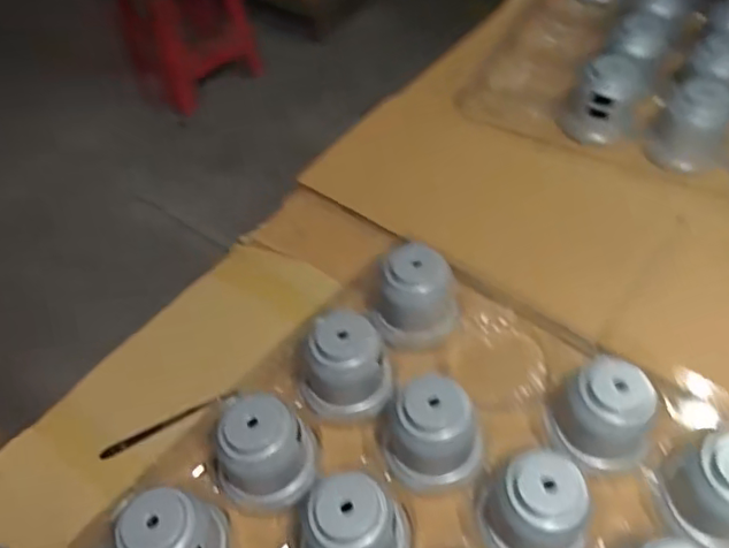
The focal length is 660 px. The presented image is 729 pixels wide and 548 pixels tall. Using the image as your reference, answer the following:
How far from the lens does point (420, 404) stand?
1.775 feet

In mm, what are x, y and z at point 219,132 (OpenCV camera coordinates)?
(-455, -441, 2063)

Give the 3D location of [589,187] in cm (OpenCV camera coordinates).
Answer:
(27.7, -10.7, 81.2)

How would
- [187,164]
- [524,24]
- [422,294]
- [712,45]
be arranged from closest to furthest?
1. [422,294]
2. [712,45]
3. [524,24]
4. [187,164]

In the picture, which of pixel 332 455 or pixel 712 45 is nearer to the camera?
pixel 332 455

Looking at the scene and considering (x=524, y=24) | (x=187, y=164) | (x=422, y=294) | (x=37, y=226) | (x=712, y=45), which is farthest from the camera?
(x=37, y=226)

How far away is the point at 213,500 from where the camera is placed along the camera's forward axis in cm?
56.8

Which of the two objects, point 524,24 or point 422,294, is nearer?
point 422,294

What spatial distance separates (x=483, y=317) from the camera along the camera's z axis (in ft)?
2.223

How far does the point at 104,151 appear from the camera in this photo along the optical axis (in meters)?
2.100

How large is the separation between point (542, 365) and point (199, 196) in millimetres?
1550

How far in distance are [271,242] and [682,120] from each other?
497 mm

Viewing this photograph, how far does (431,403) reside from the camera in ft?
1.775

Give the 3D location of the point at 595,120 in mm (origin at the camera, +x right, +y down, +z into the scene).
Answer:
(283, -188, 809)

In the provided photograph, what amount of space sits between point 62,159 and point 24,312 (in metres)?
0.634

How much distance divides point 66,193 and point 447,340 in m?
1.894

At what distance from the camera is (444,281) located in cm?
63.8

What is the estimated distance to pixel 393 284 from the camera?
2.063 ft

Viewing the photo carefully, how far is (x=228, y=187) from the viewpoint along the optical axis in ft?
6.771

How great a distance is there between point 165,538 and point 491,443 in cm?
29.3

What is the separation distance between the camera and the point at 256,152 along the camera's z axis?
2.110 m

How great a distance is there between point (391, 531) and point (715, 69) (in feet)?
2.201
